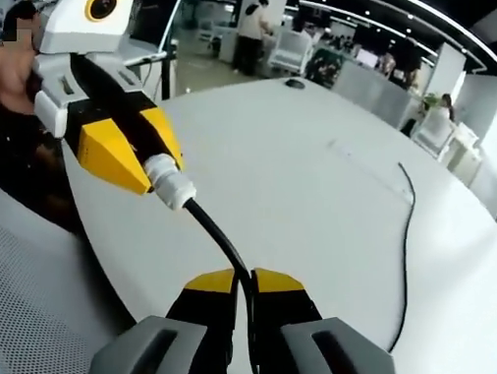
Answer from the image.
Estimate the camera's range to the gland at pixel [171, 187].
4.1 in

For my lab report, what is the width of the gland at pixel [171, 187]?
0.7 in

